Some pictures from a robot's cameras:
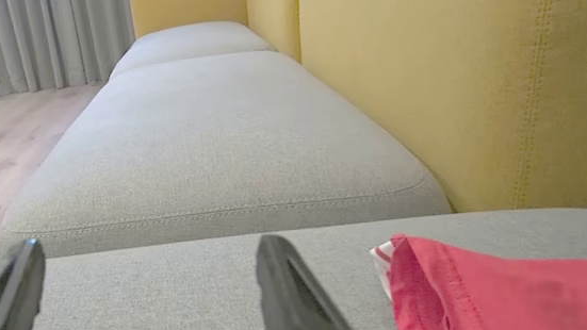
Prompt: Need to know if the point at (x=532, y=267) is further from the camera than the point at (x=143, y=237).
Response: nope

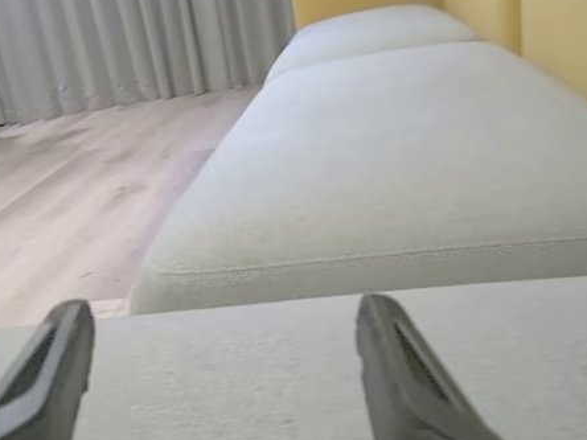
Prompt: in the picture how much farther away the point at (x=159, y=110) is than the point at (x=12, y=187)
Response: 38.9 inches

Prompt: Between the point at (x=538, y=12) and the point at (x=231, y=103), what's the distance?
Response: 82.0 inches

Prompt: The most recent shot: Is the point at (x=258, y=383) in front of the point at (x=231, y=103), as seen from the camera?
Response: yep

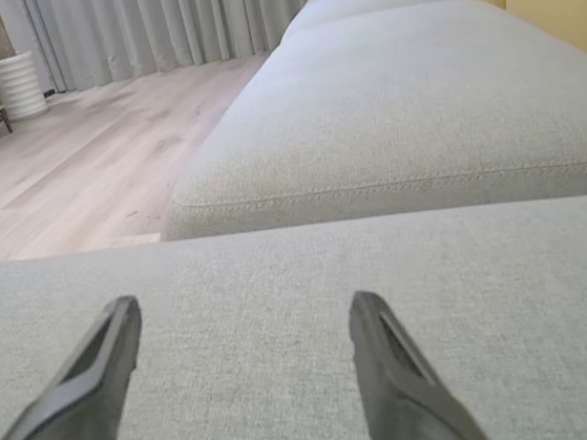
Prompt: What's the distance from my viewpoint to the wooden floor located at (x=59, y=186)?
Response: 70.6 inches

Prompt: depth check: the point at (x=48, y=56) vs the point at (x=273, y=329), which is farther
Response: the point at (x=48, y=56)

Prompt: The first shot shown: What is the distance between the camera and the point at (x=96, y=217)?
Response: 22.8 inches

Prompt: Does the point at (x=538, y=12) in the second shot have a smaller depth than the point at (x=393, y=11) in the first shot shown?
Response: nope

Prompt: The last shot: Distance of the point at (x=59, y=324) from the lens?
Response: 11.3 inches

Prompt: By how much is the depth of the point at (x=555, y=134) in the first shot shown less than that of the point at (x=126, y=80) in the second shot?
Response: 124.4 inches

